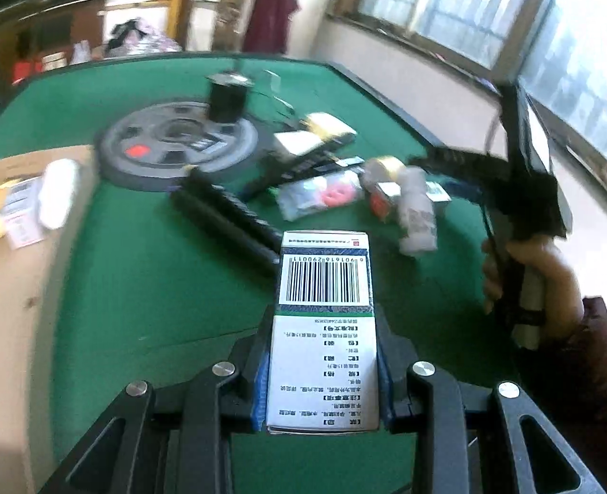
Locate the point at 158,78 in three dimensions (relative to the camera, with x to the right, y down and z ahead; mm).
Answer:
(-273, -307, 426)

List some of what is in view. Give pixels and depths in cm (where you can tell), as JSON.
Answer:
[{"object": "white medicine box", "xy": [324, 328], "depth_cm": 9.8}, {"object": "black motor", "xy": [226, 99], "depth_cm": 32.3}, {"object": "white bottle", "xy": [417, 213], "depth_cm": 23.9}, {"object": "tape roll", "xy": [384, 168], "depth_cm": 28.4}, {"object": "green table", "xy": [138, 280], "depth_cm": 18.4}, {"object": "pink-ring packet", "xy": [319, 196]}]

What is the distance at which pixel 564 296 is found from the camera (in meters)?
0.152

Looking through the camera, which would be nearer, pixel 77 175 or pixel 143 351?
pixel 143 351

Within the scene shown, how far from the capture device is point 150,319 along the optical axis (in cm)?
16.9

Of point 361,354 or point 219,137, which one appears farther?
point 219,137

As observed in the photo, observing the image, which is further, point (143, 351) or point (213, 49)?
point (213, 49)

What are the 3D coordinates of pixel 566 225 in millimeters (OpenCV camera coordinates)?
(205, -16, 160)

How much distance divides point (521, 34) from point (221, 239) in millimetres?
1409

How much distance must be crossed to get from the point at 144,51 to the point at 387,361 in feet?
6.317

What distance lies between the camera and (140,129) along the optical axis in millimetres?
303

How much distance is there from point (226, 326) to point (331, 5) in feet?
7.235

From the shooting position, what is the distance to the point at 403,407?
6.8cm

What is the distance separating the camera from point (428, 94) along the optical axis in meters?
1.147

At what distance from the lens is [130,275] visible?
184mm

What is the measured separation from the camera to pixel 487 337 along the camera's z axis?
8.61 inches

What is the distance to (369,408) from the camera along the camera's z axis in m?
0.081

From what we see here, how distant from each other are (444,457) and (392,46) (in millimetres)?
1704
